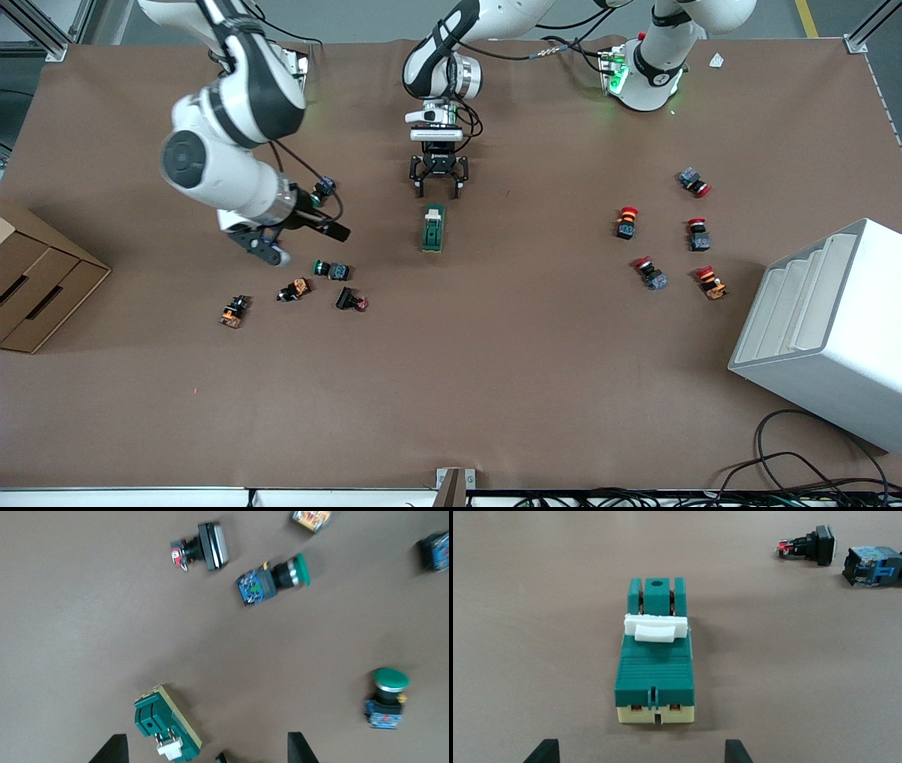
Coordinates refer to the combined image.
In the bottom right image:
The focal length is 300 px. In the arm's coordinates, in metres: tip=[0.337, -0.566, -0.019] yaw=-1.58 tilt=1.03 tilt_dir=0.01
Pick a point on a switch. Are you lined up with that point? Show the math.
Switch: pixel (654, 666)
Spot straight below the gripper: (642, 758)
Gap right in the picture: about 0.008 m
Gap up in the picture: about 0.034 m
Picture right, in the arm's axes = (cos(yaw), sin(yaw)) = (cos(-1.58), sin(-1.58)) = (-0.009, -1.000)
Picture up, in the arm's axes = (-sin(yaw), cos(yaw)) = (1.000, -0.009)
Move = gap right * picture right + gap up * picture up = 0.008 * (-0.009, -1.000) + 0.034 * (1.000, -0.009) = (0.034, -0.008) m
Goal = tip + move = (0.337, -0.566) + (0.034, -0.008) = (0.371, -0.574) m
Distance to move = sqrt(0.034^2 + (-0.008)^2) = 0.035 m
Lined up (within 0.02 m)? 0.035 >= 0.02, so no
